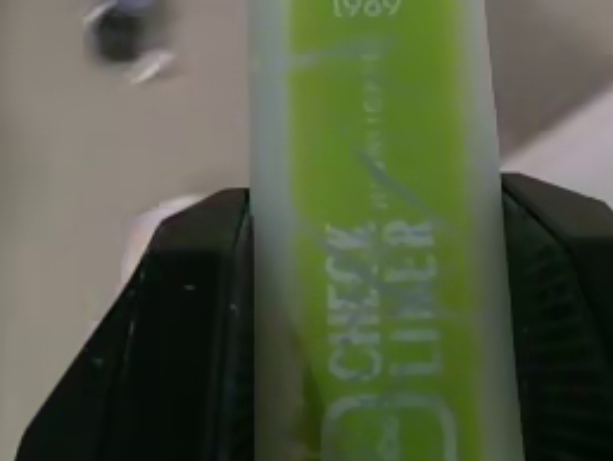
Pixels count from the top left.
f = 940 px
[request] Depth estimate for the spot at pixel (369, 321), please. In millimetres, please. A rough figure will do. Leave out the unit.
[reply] 84
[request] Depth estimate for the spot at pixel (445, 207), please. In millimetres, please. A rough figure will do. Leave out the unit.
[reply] 88
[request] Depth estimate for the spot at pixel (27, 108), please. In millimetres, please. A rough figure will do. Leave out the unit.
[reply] 278
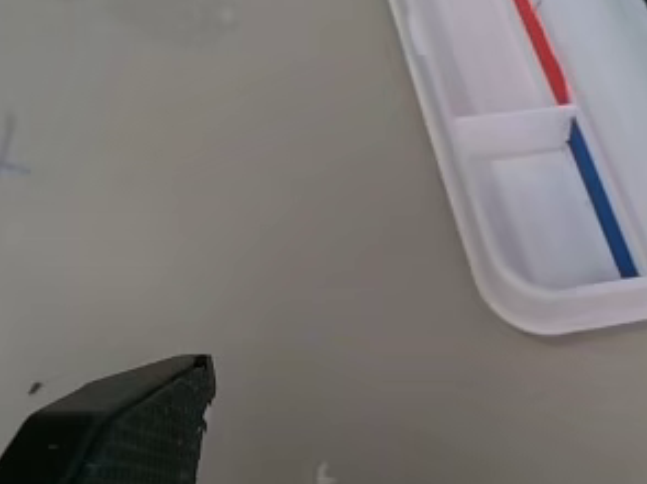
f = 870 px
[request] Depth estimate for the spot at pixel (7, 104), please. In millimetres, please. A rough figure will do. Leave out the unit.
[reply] 259
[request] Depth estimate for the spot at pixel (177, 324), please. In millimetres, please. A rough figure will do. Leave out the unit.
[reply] 211
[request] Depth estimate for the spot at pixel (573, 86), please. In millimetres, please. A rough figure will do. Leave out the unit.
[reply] 257
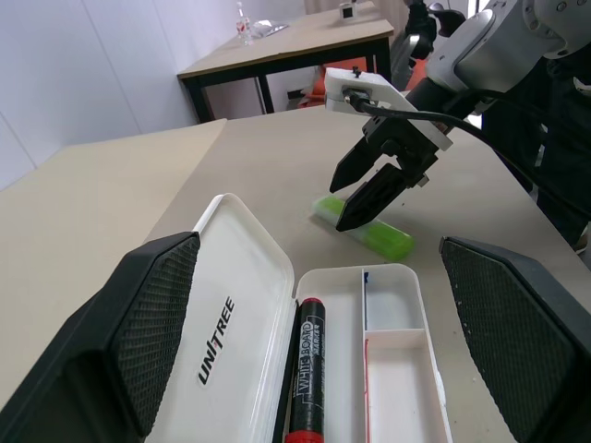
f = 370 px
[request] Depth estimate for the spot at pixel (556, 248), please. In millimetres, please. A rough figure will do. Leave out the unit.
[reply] 271
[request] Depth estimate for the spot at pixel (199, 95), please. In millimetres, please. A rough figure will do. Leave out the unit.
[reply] 1163
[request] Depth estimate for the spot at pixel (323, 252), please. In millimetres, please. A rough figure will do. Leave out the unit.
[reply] 311
